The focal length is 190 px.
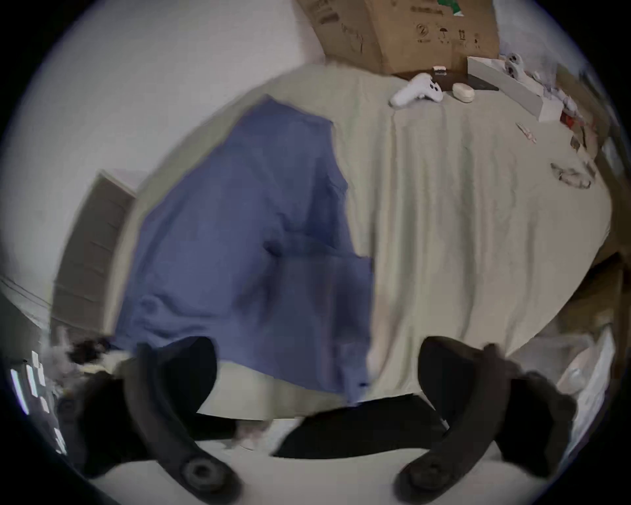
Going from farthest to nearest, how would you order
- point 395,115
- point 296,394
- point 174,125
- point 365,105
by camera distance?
1. point 174,125
2. point 365,105
3. point 395,115
4. point 296,394

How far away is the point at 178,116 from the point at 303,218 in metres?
1.117

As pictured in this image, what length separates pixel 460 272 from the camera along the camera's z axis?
0.142 metres

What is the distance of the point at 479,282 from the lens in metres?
0.132

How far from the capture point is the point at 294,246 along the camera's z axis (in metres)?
0.208

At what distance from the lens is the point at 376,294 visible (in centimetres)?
16.4

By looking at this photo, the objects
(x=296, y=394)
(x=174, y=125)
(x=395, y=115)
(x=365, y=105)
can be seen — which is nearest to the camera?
(x=296, y=394)

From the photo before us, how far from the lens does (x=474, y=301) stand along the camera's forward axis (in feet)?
0.422

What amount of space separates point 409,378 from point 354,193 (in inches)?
8.07

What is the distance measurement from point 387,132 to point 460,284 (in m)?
0.235

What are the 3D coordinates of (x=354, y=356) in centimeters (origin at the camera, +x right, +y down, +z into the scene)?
(3.5, 9.2, 14.8)

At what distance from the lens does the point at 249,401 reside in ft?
0.563

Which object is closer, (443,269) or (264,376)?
(443,269)

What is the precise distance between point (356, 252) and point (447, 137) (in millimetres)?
227

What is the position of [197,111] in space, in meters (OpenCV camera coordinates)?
(-0.643, -0.769, 0.687)

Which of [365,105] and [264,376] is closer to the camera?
[264,376]

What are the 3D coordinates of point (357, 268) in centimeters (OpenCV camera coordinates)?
(4.0, 1.5, 17.5)

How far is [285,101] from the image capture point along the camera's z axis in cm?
40.6

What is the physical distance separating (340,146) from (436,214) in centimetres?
17.0

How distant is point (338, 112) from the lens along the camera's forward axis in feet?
0.969

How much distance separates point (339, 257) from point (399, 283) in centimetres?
6.4

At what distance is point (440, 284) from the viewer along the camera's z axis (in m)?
0.146

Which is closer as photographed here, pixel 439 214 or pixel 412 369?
pixel 412 369
